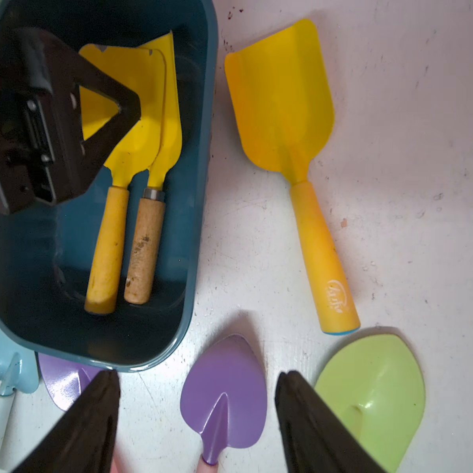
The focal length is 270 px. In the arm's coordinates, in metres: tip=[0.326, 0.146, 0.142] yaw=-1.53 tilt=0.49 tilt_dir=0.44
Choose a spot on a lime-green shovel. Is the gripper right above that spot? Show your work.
Lime-green shovel: at (370, 385)
Going straight down, the gripper lands at: (237, 297)
Error right in the image ≈ 0.104 m
Error up in the image ≈ -0.058 m
Image right, in the arm's axes = (cos(yaw), sin(yaw)) = (cos(-1.53), sin(-1.53)) = (0.041, -0.999)
Image up, in the arm's axes = (-sin(yaw), cos(yaw)) = (0.999, 0.041)
Move = error right × image right + error up × image up = 0.104 × (0.041, -0.999) + (-0.058) × (0.999, 0.041) = (-0.054, -0.106) m
New position = tip + move = (0.326, 0.146) + (-0.054, -0.106) = (0.272, 0.040) m
Distance to move = √((-0.054)² + (-0.106)²) = 0.119 m
Lined up (within 0.02 m)? 0.119 ≥ 0.02, so no
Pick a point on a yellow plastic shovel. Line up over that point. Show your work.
Yellow plastic shovel: at (278, 84)
Going straight down, the gripper lands at: (237, 297)
Error right in the image ≈ 0.031 m
Error up in the image ≈ 0.157 m
Image right, in the arm's axes = (cos(yaw), sin(yaw)) = (cos(-1.53), sin(-1.53)) = (0.041, -0.999)
Image up, in the arm's axes = (-sin(yaw), cos(yaw)) = (0.999, 0.041)
Move = error right × image right + error up × image up = 0.031 × (0.041, -0.999) + 0.157 × (0.999, 0.041) = (0.158, -0.025) m
New position = tip + move = (0.326, 0.146) + (0.158, -0.025) = (0.484, 0.121) m
Distance to move = √(0.158² + (-0.025)²) = 0.160 m
Lined up already (within 0.02 m)? 0.160 ≥ 0.02, so no
